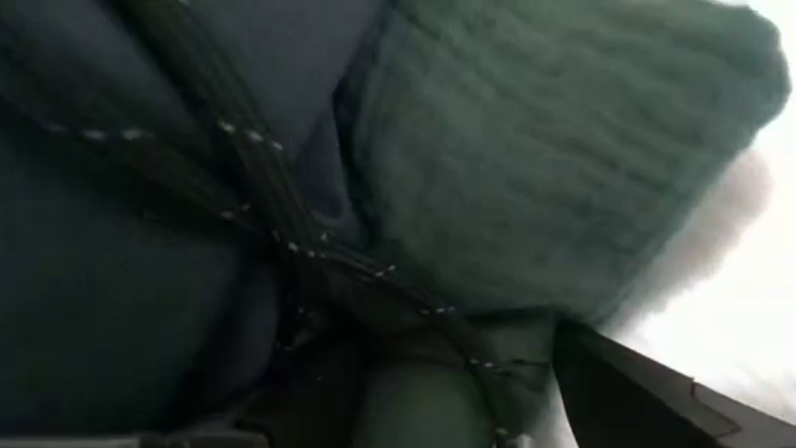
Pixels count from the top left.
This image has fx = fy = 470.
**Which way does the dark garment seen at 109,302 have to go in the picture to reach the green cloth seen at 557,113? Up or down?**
Up.

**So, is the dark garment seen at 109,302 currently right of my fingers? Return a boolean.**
False

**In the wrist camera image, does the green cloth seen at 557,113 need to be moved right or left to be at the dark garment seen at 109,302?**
Left.

